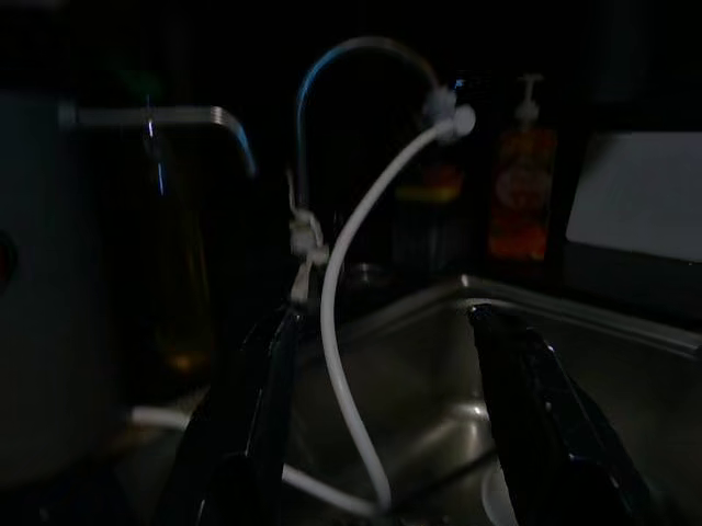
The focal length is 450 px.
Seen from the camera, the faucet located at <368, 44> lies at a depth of 46.2 centimeters.
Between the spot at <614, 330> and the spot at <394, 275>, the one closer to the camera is the spot at <614, 330>.
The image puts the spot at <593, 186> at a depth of 77.0 centimeters.
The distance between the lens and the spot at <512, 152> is 65.5 centimeters.
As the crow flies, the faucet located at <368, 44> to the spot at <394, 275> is 31.2 centimeters.
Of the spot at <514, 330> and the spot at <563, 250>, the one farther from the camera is the spot at <563, 250>.
